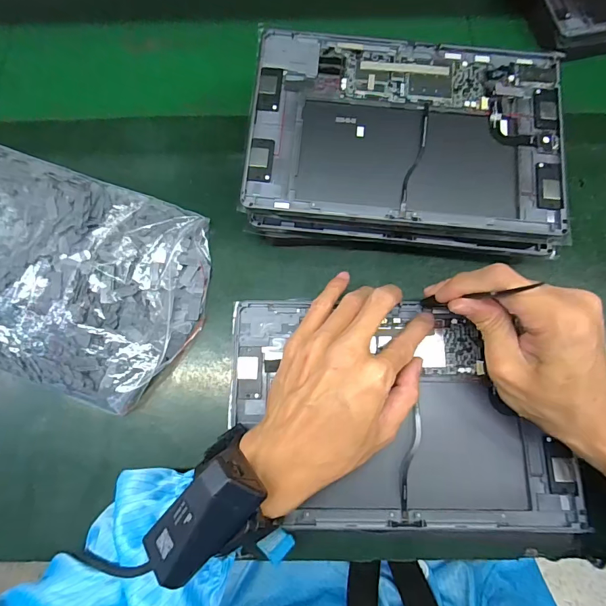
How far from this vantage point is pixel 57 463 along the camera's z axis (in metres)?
0.32

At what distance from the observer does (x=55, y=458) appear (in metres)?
0.32

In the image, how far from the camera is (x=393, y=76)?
1.103ft

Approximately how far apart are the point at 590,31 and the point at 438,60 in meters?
0.19

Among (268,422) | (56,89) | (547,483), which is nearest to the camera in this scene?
(268,422)

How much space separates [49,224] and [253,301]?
0.624ft

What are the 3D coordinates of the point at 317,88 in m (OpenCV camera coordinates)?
(0.012, -0.181, 0.335)

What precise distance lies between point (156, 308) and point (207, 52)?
31.9cm

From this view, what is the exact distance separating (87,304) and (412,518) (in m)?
0.30

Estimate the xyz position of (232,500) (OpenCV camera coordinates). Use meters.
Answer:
(-0.036, 0.101, 0.202)

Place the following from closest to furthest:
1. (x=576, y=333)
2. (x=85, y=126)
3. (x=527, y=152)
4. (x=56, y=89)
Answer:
(x=576, y=333), (x=527, y=152), (x=85, y=126), (x=56, y=89)

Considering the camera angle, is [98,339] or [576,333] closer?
[576,333]

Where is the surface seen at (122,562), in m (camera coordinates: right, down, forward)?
(-0.105, 0.151, 0.231)

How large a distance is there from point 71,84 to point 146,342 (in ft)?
1.08

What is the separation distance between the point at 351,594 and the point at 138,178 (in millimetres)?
462

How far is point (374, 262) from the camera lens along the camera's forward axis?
35.8 centimetres

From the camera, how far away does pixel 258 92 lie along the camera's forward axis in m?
0.33

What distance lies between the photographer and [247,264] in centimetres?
36.3

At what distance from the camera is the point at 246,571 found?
0.48 meters

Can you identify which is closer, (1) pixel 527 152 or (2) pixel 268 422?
(2) pixel 268 422

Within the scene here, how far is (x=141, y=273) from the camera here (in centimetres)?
34.7

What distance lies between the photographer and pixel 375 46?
343mm
